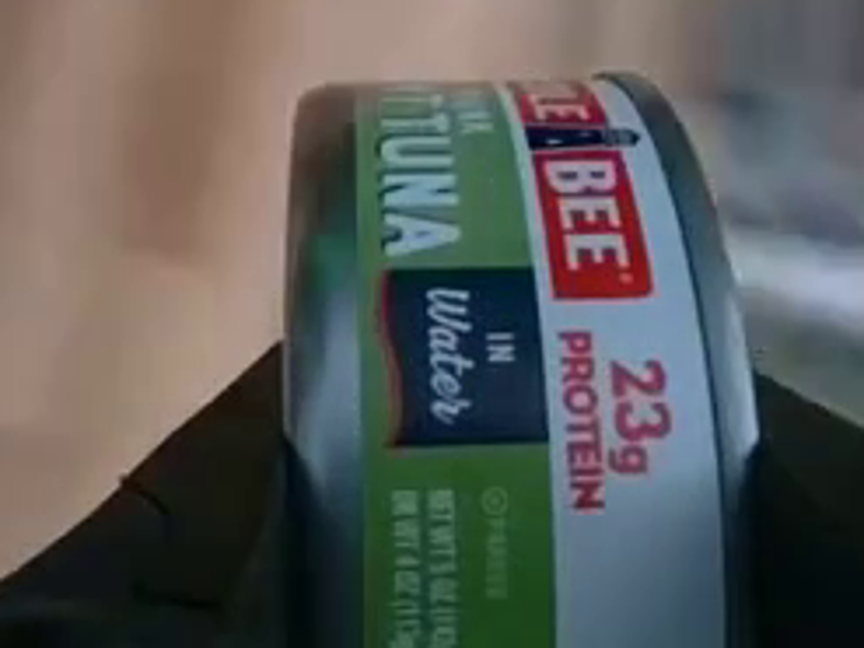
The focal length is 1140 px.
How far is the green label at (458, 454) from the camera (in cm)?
8.1
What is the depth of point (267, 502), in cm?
7.2
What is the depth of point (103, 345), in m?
0.31
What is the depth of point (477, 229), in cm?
8.7
